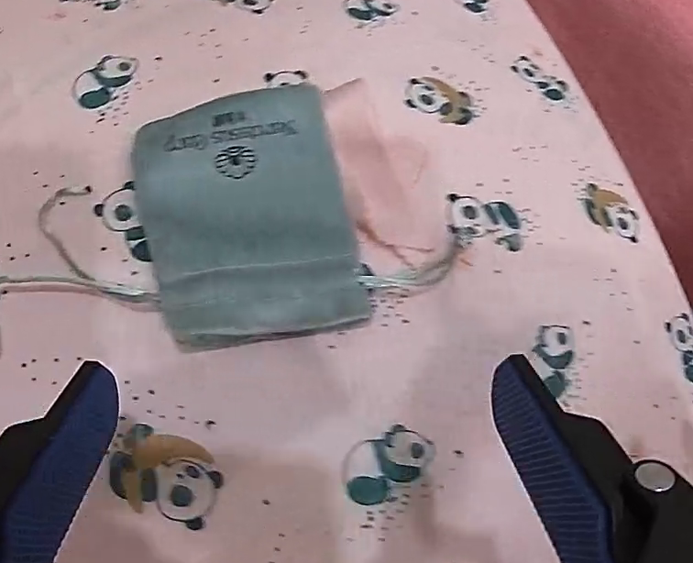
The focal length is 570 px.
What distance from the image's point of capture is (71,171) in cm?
19.5

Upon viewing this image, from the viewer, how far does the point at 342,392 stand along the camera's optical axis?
187 mm

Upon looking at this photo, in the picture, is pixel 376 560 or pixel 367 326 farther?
pixel 367 326

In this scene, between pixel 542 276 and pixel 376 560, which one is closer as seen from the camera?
pixel 376 560

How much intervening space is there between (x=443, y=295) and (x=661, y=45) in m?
0.28

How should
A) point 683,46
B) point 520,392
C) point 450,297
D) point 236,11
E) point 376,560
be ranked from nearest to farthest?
point 520,392 < point 376,560 < point 450,297 < point 236,11 < point 683,46

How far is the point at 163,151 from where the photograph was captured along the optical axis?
195 millimetres

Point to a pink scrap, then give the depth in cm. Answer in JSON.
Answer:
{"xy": [379, 171], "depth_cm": 23.0}

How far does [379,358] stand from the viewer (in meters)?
0.20

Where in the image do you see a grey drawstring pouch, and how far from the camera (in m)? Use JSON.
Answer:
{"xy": [248, 216], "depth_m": 0.194}

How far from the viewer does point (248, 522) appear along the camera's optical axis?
16.1 cm

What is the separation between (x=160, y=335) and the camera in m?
0.18

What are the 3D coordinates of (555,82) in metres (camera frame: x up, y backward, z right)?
(0.111, -0.295, 0.122)

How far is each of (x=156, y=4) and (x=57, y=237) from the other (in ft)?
0.45

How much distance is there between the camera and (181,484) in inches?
6.33

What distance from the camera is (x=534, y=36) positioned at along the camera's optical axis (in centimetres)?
31.3

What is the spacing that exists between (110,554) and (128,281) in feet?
0.30

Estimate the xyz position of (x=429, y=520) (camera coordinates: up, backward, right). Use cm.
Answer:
(-8.0, -17.5, 2.8)

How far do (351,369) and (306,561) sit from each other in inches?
2.64
